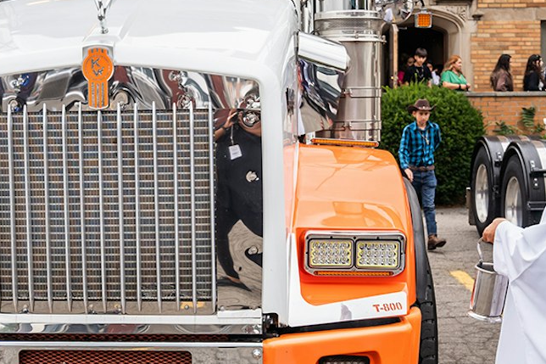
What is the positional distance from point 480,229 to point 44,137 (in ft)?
28.8

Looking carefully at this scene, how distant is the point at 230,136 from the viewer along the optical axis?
12.7 feet

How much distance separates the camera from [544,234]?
3.35 m

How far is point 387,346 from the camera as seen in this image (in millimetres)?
4030

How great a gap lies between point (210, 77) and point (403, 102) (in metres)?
11.8

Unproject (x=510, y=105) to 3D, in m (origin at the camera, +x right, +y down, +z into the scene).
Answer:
(3.92, -1.26, 17.69)

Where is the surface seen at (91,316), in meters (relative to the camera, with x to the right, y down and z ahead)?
(-0.68, 0.50, 3.88)

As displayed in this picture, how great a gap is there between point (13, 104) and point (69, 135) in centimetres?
24

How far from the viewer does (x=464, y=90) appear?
17.2m

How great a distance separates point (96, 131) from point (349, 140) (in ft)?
5.85

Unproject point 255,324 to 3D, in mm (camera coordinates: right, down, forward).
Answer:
(-65, 528, 3864)

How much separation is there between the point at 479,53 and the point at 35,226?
18.0m

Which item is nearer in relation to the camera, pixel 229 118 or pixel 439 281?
pixel 229 118

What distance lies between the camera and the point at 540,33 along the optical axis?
2094 cm

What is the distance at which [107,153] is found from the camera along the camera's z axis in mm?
3851

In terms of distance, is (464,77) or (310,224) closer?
(310,224)

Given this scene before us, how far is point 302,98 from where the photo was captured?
16.5ft

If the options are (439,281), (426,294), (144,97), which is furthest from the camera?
(439,281)

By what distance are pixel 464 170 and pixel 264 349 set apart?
11589 millimetres

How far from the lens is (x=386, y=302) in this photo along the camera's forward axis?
4071 mm

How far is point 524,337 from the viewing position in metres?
3.48

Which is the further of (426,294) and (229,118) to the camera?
(426,294)

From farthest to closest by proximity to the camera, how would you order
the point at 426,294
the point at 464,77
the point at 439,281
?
1. the point at 464,77
2. the point at 439,281
3. the point at 426,294
